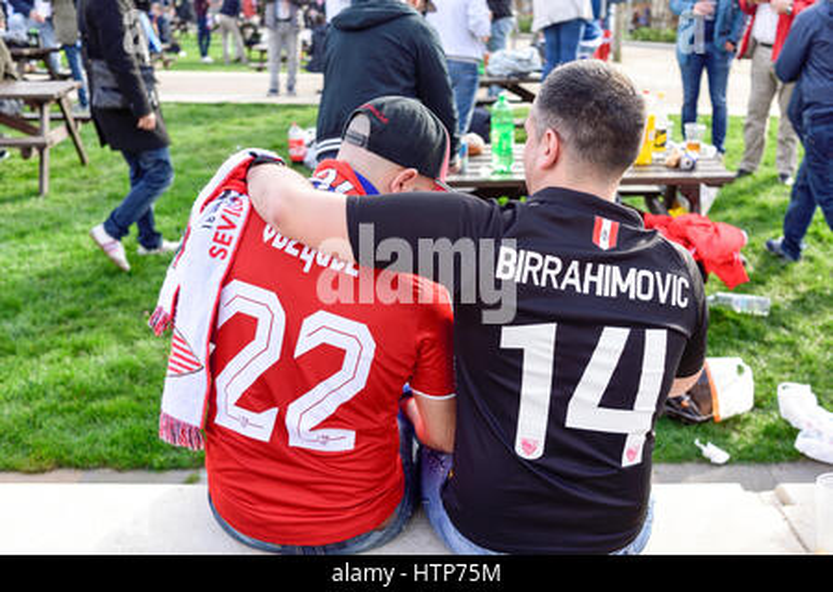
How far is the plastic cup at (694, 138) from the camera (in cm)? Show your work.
Opposite edges: (694, 122), (694, 152)
Real size ≈ 22.0 cm
Size in pixels = 152 - 122 = 30 px
Focal length ≈ 770 px
Distance from the camera = focal length · real size / size in pixels = 770 · 22.0 / 30 = 564.7 cm
